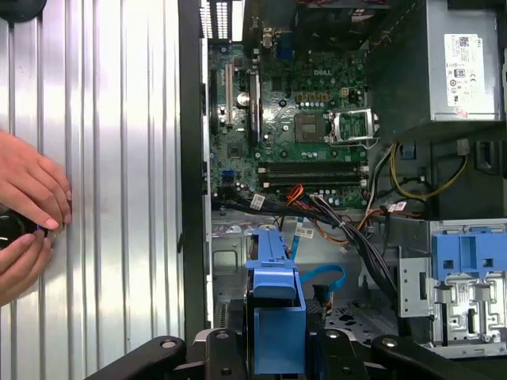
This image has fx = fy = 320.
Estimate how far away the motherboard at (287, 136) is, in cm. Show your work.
True size ~ 20.5 cm
Edge pixels: (286, 193), (289, 55)
Size in pixels = sqrt((289 - 286)**2 + (193 - 55)**2) = 138 px
Distance from the camera = focal length * true size / size in pixels = 320 * 20.5 / 138 = 47.5 cm
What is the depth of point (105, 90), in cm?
46.2
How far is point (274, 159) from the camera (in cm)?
45.7
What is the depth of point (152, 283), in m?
0.464
